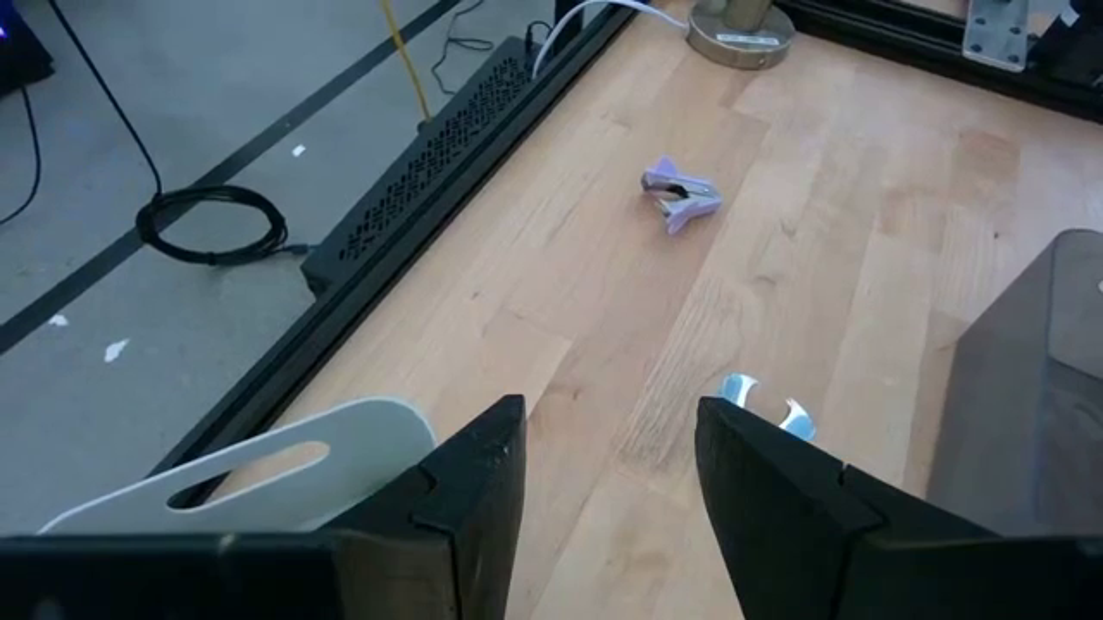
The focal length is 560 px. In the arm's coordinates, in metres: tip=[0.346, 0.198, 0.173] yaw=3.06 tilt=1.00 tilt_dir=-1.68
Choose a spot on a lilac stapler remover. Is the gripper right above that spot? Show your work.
Lilac stapler remover: at (686, 197)
Where the gripper would land: (559, 595)
Error right in the picture ≈ 0.084 m
Error up in the picture ≈ 0.240 m
Picture right, in the arm's axes = (cos(yaw), sin(yaw)) = (cos(3.06), sin(3.06)) = (-0.997, 0.082)
Picture up, in the arm's axes = (-sin(yaw), cos(yaw)) = (-0.082, -0.997)
Move = error right * picture right + error up * picture up = 0.084 * (-0.997, 0.082) + 0.240 * (-0.082, -0.997) = (-0.103, -0.232) m
Goal = tip + move = (0.346, 0.198) + (-0.103, -0.232) = (0.243, -0.034) m
Length of the move = sqrt((-0.103)^2 + (-0.232)^2) = 0.254 m
Lined up (within 0.02 m)? 0.254 >= 0.02, so no
